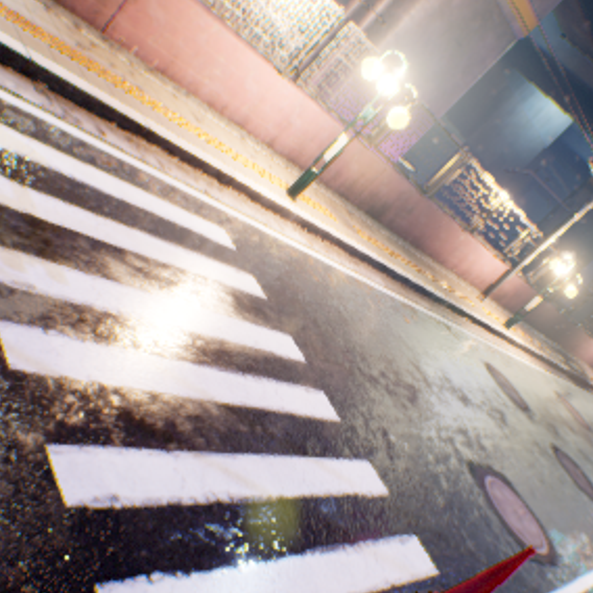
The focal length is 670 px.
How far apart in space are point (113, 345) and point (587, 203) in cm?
1521

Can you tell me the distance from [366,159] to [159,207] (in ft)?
22.0

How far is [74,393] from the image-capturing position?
3.57 m

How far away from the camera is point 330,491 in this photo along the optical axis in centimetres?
480

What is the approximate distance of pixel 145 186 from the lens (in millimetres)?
6481

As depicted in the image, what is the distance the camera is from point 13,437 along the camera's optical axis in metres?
3.06

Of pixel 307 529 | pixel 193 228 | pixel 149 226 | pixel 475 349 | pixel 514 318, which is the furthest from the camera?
pixel 514 318

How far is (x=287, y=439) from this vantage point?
489cm

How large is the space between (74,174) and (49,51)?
5.86 ft

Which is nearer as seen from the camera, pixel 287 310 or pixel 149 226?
pixel 149 226

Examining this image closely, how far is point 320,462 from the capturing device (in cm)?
501

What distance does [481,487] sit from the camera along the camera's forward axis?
290 inches

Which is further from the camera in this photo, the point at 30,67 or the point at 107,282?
the point at 30,67

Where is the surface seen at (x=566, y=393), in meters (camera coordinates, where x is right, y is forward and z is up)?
(7.99, 19.23, -2.91)

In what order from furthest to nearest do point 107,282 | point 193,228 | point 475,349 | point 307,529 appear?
1. point 475,349
2. point 193,228
3. point 107,282
4. point 307,529

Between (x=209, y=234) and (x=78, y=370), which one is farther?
(x=209, y=234)

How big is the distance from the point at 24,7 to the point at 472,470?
22.6 feet

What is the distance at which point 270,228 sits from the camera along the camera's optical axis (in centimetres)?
862

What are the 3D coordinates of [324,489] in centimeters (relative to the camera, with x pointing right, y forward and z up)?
(21, 476, -141)

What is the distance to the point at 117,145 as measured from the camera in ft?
22.1

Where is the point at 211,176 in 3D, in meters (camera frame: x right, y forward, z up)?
(-0.99, 8.08, 1.40)

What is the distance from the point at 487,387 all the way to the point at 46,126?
27.7ft

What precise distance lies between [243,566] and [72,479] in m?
1.05
